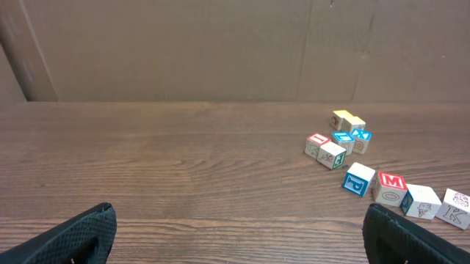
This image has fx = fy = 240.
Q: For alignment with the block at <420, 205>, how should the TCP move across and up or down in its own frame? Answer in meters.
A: To line the gripper up with the block at <420, 205> in its own frame, it should move 0.226 m right and 0.135 m down.
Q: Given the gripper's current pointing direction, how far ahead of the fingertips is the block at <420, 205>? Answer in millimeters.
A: Looks like 149 mm.
